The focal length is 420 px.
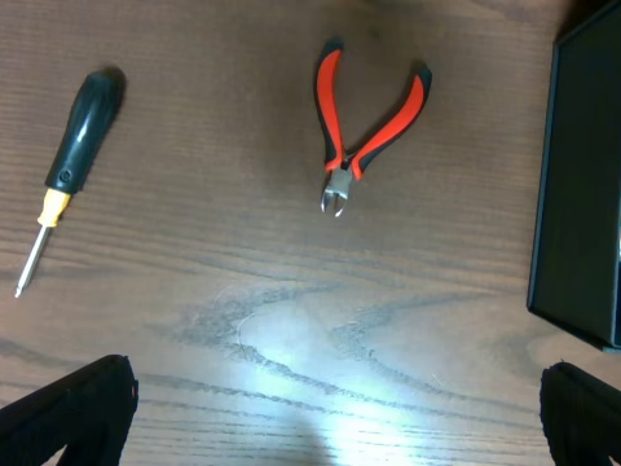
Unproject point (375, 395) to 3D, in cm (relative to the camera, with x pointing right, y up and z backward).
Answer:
(4.5, -11.0, -28.1)

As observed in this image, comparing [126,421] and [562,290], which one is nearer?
[126,421]

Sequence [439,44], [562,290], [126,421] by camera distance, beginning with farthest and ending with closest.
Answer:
1. [439,44]
2. [562,290]
3. [126,421]

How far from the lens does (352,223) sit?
27.6 cm

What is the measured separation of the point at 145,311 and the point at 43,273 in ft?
0.229

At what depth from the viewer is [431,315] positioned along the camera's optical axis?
27.7cm

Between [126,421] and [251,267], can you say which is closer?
[126,421]

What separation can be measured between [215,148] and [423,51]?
14.9 centimetres

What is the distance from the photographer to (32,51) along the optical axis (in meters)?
0.277

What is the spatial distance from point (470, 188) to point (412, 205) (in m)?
0.041

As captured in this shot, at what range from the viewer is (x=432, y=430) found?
0.281 metres

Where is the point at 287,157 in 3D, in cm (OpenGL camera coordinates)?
(-1.4, 4.9, -27.5)

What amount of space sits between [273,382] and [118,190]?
0.528ft

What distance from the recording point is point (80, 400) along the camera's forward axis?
80 millimetres

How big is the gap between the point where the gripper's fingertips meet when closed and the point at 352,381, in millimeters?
199

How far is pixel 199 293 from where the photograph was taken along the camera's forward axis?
11.07 inches

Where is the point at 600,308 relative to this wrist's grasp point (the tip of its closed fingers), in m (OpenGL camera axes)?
(0.142, -0.005, -0.107)

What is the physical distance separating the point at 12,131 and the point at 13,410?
10.62 inches

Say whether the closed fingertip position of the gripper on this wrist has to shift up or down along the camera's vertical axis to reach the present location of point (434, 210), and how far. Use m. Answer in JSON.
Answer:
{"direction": "up", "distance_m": 0.049}

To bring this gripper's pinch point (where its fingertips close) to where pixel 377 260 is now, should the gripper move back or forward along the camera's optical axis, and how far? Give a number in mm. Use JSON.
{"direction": "forward", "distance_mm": 181}

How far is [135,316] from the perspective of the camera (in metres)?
0.283

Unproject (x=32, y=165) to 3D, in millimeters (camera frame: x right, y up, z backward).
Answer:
(-177, 43, -280)

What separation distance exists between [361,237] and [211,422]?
160 millimetres

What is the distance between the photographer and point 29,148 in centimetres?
28.0

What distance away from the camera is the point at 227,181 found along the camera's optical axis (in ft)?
0.908

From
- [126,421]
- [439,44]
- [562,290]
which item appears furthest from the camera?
[439,44]
